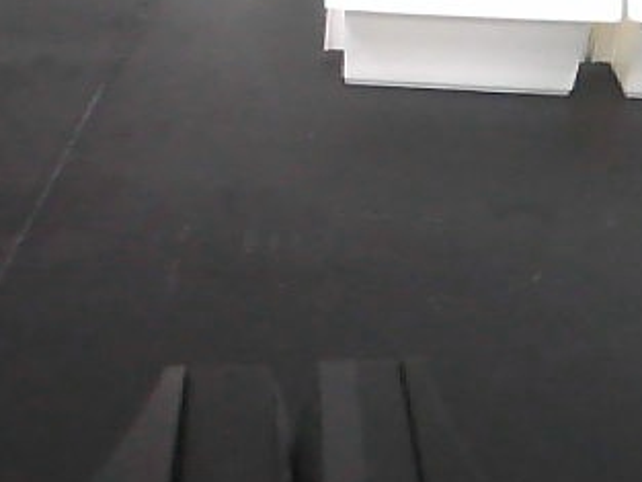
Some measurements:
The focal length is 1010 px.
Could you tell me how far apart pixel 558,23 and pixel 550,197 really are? The 3D distance between pixel 558,23 and pixel 550,197 comes to 11.0 centimetres.
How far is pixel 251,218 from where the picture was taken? The distance from the camera to pixel 251,218 is 44.5 centimetres.
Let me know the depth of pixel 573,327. Seen from the camera, pixel 573,327 lies at a depth of 39.3 centimetres.
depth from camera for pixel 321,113 Relative to the camera, pixel 321,113 sits at a depth of 53.6 centimetres.
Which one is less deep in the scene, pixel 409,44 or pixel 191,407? Looking at pixel 409,44 and pixel 191,407, the camera sits closer to pixel 191,407.
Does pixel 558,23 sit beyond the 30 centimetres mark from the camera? Yes.
